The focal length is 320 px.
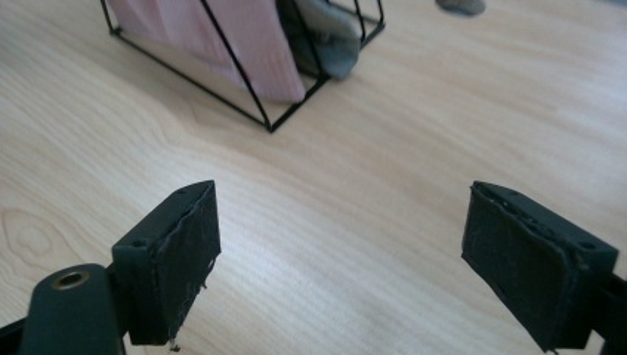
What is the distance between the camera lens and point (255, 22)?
19.1 cm

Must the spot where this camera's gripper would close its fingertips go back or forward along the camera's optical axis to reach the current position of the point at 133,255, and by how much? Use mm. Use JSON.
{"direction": "back", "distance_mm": 50}

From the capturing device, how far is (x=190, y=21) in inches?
8.39

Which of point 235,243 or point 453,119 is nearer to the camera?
point 235,243

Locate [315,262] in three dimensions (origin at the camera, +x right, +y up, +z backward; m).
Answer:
(0.002, -0.047, -0.175)

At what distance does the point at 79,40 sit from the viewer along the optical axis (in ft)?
0.926

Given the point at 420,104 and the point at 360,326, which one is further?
the point at 420,104

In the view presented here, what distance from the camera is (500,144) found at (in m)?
0.224

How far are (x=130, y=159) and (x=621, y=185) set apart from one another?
1.062 ft

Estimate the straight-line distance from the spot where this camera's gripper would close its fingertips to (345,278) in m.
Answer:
0.076

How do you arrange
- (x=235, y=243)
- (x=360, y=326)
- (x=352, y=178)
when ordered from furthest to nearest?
1. (x=352, y=178)
2. (x=235, y=243)
3. (x=360, y=326)

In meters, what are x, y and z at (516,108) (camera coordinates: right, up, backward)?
(0.155, 0.052, -0.242)

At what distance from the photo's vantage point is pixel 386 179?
0.206 m

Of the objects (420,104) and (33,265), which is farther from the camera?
(420,104)

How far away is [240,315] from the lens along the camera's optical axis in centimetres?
16.1

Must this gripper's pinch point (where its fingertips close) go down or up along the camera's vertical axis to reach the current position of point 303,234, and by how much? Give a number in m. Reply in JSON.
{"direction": "down", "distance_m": 0.026}

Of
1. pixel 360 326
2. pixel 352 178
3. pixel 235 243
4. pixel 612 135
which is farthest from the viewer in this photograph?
pixel 612 135

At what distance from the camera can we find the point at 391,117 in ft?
0.774

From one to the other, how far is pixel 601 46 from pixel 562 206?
0.605ft

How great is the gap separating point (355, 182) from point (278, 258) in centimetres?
6.7

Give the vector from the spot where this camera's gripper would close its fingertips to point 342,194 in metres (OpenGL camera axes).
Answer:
(0.009, -0.004, -0.085)

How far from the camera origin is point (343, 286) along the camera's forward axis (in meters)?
0.168

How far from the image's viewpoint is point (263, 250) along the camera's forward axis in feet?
0.585

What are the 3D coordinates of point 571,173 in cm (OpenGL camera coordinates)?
(17.2, 0.2, -21.1)

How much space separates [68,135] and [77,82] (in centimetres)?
5.7

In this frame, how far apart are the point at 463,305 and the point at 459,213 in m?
0.054

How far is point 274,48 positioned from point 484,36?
0.204m
